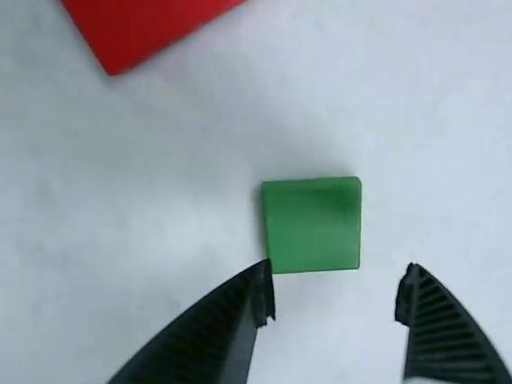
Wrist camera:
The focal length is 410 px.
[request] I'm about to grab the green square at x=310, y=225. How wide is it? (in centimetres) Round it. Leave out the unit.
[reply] 4
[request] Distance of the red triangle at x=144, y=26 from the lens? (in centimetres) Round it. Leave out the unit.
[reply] 12
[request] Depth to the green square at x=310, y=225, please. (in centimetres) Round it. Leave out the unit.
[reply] 15
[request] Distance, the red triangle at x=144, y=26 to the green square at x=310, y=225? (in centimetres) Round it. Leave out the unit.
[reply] 8
